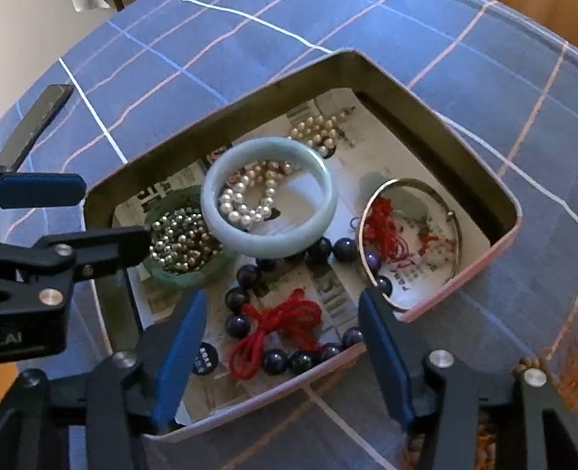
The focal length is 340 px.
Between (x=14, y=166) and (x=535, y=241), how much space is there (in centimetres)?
47.9

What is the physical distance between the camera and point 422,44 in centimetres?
23.5

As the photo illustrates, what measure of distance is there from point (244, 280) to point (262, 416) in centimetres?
7.4

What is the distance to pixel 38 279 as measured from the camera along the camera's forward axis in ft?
0.272

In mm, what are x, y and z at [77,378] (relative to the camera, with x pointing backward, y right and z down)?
(-70, -55, 39)

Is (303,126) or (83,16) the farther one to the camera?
(83,16)

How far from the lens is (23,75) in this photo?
957 mm

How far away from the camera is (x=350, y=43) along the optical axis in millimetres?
249

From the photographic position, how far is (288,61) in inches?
9.91

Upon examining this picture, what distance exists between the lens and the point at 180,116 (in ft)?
0.816

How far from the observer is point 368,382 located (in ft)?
0.508

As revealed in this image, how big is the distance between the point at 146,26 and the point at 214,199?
1.046ft

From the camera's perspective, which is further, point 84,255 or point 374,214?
point 374,214

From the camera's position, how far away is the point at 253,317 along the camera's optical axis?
0.164 meters

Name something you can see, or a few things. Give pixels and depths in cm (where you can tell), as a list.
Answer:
- green bangle (183, 243)
- thin silver bangle (409, 243)
- pale jade bangle (269, 204)
- tray (435, 297): 12.2 cm
- dark blue bead bracelet (302, 362)

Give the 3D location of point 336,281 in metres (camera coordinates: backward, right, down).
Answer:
(-0.178, 0.025, 0.025)

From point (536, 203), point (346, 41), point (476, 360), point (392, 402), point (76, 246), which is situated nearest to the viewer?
point (392, 402)

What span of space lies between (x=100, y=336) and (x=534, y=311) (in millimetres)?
260
